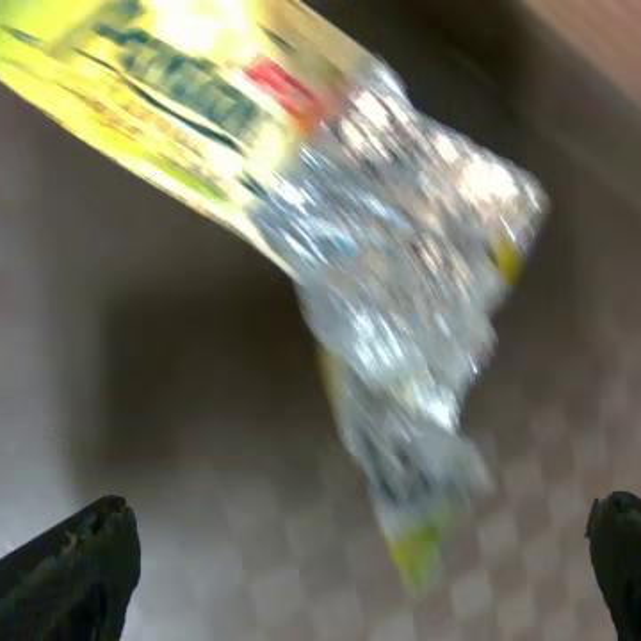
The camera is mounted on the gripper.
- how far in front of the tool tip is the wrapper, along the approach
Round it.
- The fingertips would draw even with the wrapper after a forward move of 6 cm.
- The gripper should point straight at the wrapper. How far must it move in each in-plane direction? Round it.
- To center the wrapper on the tool axis, the gripper moves 3 cm left and 6 cm up.
